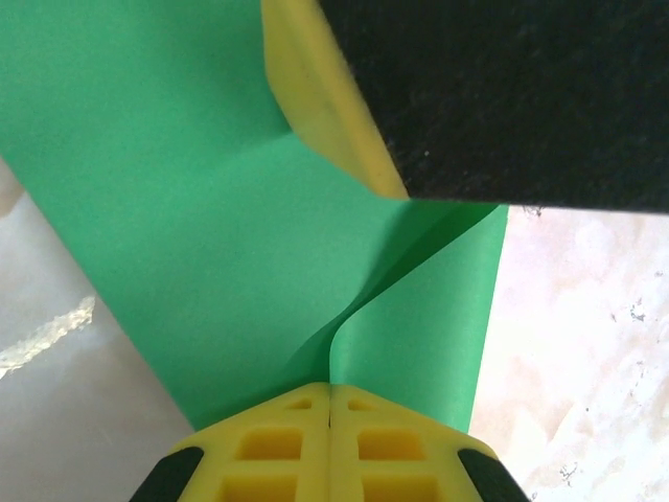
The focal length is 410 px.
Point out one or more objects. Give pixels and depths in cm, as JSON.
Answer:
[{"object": "paper", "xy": [189, 209], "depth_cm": 8.4}]

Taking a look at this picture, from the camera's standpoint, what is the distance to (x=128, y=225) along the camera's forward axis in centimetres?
8.0

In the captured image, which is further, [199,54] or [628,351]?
[628,351]

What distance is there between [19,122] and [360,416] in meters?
0.081

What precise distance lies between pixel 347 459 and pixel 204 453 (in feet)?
0.072

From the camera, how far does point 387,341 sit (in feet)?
0.332

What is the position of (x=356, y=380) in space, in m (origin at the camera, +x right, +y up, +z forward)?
(0.007, -0.030, 0.099)

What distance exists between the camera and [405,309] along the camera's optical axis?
10.3cm

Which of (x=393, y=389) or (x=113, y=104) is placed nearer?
(x=113, y=104)

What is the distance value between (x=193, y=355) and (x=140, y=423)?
1.7 cm

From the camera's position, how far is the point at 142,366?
82mm

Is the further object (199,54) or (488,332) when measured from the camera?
(488,332)

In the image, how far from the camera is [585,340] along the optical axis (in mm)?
126

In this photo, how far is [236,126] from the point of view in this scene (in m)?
0.087

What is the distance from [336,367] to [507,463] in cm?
6.3

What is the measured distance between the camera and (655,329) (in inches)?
5.41

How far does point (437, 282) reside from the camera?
0.345 feet

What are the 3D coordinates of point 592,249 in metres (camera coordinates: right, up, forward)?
(0.082, 0.002, 0.126)
